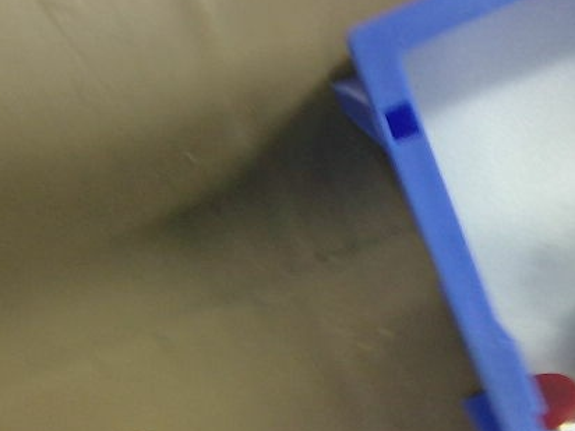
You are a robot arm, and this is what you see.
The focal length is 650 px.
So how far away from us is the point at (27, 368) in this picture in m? Looks like 0.308 metres.
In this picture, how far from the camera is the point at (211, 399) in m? Looks like 0.315 metres.
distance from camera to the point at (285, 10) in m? Roughly 0.264 metres from the viewpoint.
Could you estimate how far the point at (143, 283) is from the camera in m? The camera is 0.297 metres from the point at (143, 283).
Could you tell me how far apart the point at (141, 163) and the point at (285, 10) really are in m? 0.088 metres or so.
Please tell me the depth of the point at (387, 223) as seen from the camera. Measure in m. 0.290 metres, roughly.
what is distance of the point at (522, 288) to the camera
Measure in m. Looks like 0.293 metres.
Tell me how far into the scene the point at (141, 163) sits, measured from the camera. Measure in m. I'd say 0.281 metres.
